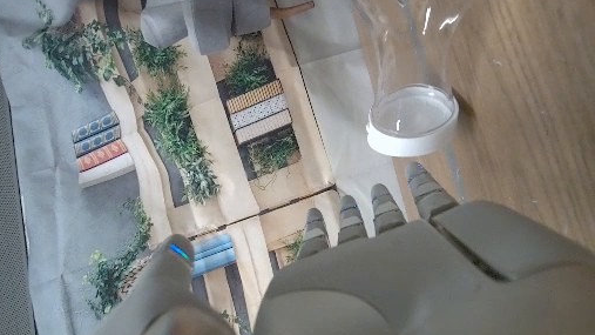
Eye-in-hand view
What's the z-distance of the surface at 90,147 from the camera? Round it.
The camera depth at the surface at 90,147 is 25 in.
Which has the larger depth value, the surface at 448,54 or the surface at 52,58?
Measured from the camera, the farther of the surface at 448,54 and the surface at 52,58 is the surface at 52,58.
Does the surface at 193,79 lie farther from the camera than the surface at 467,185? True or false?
True
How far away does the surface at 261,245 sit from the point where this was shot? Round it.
The surface at 261,245 lies at roughly 22 in from the camera.
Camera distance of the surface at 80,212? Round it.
From the viewpoint of this photo, the surface at 80,212 is 24 in away.
